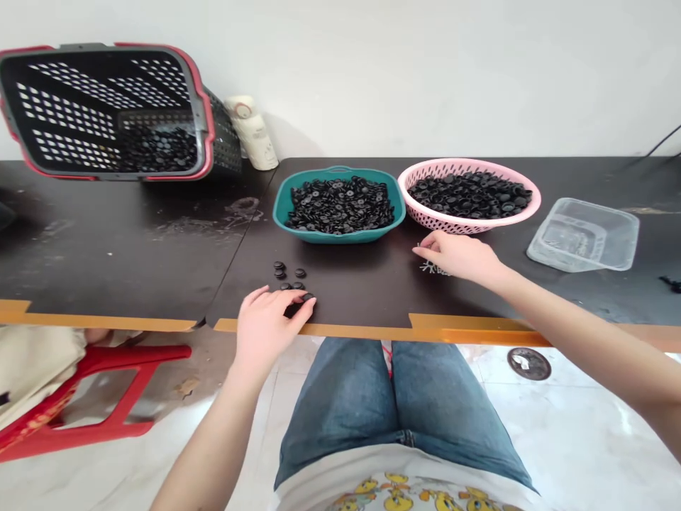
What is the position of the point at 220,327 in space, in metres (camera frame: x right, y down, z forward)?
(-0.176, 0.139, 0.329)

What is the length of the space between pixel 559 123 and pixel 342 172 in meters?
0.59

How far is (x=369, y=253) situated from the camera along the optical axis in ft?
1.38

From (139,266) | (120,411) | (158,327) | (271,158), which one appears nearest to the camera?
(158,327)

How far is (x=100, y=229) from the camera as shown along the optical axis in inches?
19.05

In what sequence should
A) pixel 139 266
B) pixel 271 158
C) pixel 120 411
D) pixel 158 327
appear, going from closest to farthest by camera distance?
pixel 158 327, pixel 139 266, pixel 271 158, pixel 120 411

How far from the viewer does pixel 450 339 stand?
307mm

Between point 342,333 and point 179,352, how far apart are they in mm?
1065

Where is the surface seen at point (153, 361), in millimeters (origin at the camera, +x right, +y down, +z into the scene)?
(-680, 512, 820)

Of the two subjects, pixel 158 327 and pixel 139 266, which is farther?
pixel 139 266

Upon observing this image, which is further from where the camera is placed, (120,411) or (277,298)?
(120,411)

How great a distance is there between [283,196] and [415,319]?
34.9cm

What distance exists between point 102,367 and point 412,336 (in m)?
0.84

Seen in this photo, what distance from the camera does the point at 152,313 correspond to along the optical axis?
0.35 metres

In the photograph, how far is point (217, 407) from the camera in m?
0.25

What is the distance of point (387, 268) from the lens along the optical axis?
0.39 meters

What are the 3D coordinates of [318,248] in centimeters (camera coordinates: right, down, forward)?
(-4.3, -2.0, 43.4)

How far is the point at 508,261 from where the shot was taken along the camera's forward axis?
1.303ft

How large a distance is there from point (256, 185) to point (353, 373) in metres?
0.59

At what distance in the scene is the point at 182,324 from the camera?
13.13 inches

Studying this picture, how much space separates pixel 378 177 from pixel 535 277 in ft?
1.19

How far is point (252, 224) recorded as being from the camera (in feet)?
1.51

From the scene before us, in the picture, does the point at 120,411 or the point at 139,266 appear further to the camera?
the point at 120,411
